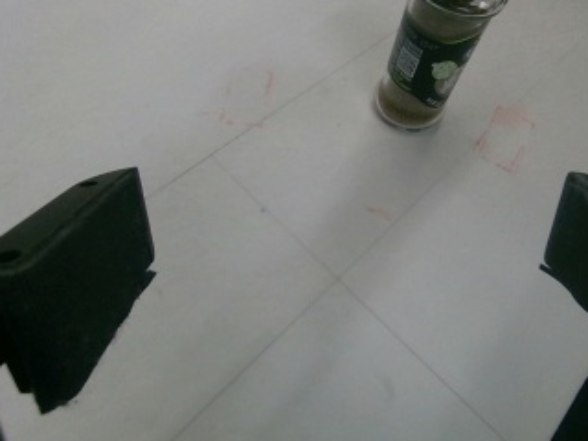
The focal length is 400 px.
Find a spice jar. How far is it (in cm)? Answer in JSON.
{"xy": [443, 22], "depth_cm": 16.6}
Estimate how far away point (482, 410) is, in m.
0.159
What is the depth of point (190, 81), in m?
0.224
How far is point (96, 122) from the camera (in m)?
0.205
